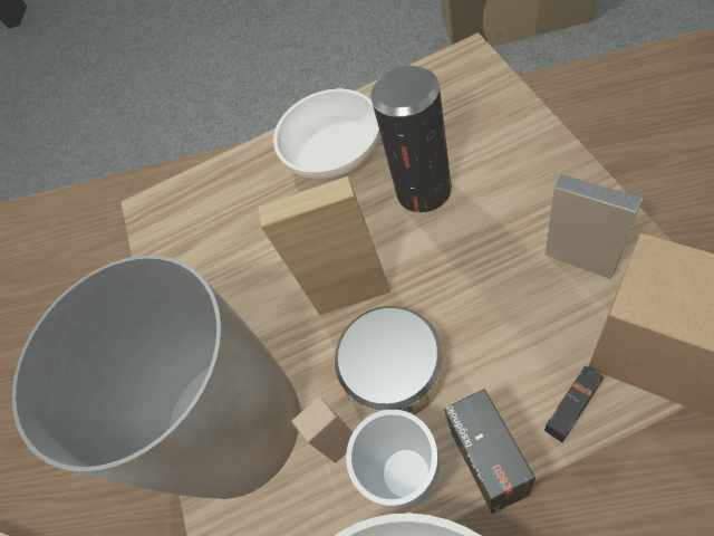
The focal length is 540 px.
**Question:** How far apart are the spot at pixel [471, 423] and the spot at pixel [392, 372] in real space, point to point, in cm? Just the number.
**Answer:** 8.6

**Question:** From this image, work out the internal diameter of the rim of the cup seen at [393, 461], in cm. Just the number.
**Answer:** 5.2

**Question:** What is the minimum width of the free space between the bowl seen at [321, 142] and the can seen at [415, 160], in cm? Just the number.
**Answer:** 3.7

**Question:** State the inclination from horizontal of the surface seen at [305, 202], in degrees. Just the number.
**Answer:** 0

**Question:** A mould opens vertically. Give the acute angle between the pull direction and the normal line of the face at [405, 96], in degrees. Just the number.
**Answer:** 0

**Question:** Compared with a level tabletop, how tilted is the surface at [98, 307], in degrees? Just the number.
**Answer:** 90

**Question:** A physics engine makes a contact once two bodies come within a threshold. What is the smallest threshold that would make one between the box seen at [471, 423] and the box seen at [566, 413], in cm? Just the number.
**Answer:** 3.2

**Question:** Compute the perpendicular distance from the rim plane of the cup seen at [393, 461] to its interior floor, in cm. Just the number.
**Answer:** 6.6

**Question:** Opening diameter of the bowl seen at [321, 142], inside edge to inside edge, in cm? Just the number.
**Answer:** 10.6

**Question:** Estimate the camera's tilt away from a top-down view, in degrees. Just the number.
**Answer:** 32

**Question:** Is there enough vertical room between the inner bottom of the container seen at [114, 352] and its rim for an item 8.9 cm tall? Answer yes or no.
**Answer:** yes

